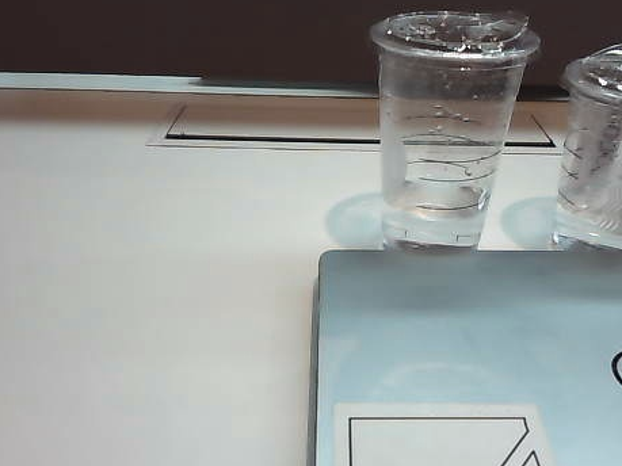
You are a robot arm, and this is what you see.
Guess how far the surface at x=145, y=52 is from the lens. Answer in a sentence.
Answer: The distance from the camera to the surface at x=145, y=52 comes out to 71.9 cm.
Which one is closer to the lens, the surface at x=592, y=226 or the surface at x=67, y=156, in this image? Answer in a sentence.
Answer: Out of the surface at x=592, y=226 and the surface at x=67, y=156, closest to the camera is the surface at x=592, y=226.
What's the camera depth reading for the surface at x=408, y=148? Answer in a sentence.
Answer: In this image, the depth of the surface at x=408, y=148 is roughly 35.9 cm.
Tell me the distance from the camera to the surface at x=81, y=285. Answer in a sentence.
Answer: The surface at x=81, y=285 lies at roughly 39.2 cm from the camera.
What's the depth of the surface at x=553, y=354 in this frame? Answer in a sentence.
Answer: The distance from the camera to the surface at x=553, y=354 comes out to 29.8 cm.
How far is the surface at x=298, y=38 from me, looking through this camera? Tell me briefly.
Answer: The surface at x=298, y=38 sits 69.8 cm from the camera.
